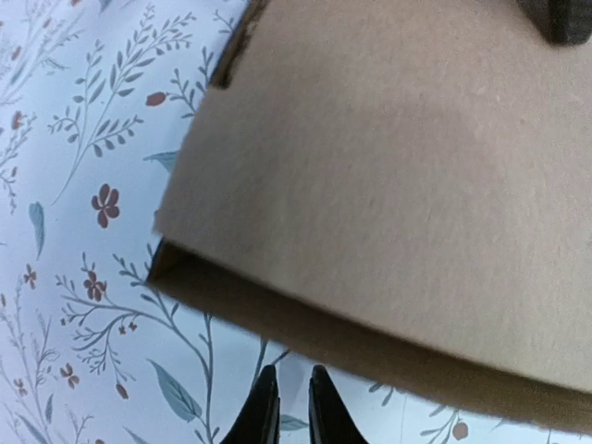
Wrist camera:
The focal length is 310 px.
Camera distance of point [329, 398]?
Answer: ~72 millimetres
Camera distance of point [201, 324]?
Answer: ~110 millimetres
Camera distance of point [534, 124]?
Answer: ~48 millimetres
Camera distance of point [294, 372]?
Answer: ~105 millimetres
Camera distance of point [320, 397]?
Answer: ~73 millimetres
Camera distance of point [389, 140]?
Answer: ~51 millimetres
